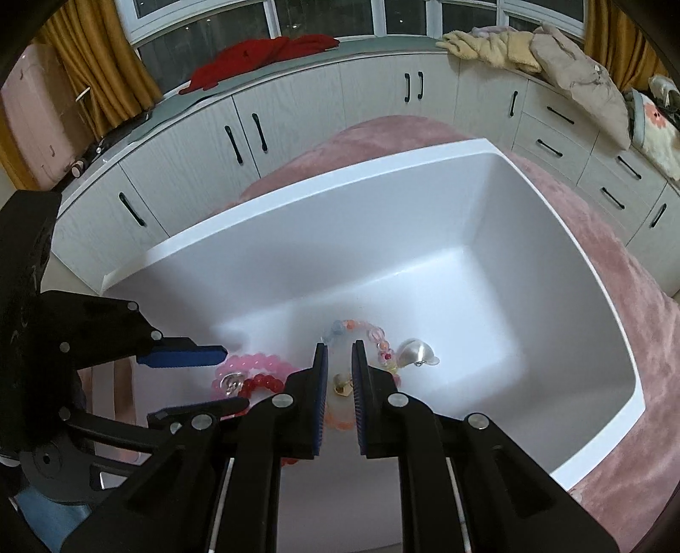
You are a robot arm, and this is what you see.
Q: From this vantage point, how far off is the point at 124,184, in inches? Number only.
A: 19.9
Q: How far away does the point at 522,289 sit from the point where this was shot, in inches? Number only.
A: 5.9
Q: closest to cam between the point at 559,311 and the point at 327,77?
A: point at 559,311
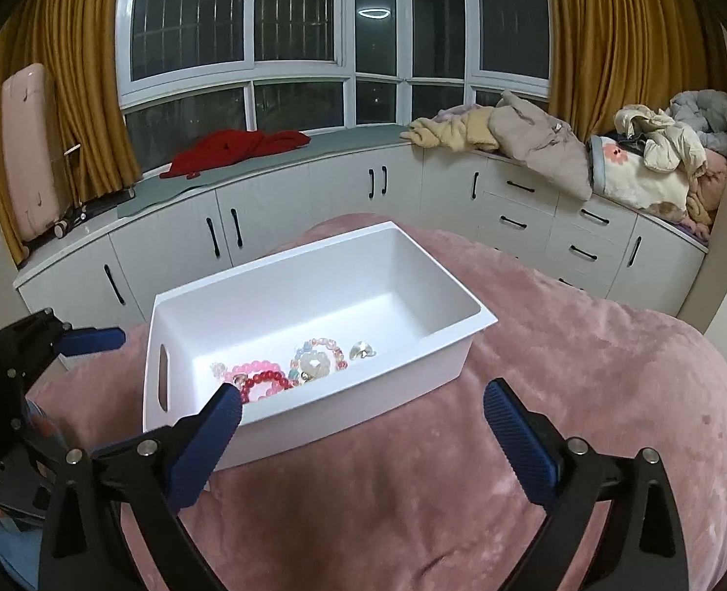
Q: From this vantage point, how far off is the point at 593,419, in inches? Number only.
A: 8.9
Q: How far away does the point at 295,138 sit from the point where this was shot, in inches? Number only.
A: 43.7
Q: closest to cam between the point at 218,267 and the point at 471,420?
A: point at 471,420
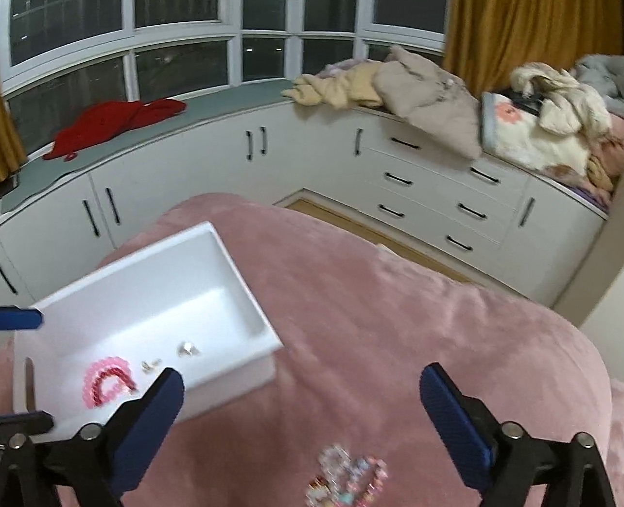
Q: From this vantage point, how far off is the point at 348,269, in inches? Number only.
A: 16.3
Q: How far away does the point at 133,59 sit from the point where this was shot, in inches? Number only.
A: 43.4
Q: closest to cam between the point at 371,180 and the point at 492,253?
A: point at 492,253
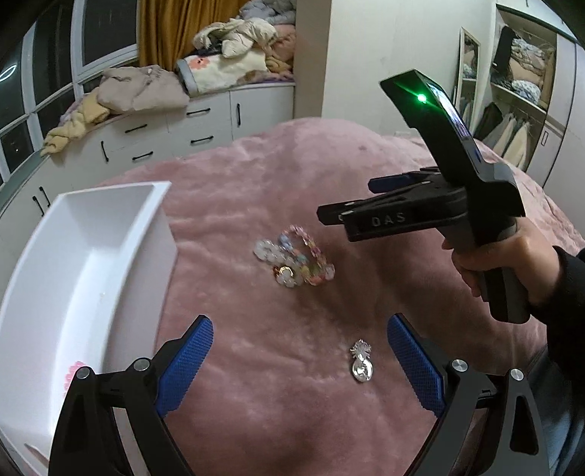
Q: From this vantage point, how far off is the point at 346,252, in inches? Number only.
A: 10.8
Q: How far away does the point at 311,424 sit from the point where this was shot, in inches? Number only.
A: 6.1
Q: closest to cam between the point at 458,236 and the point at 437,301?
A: point at 458,236
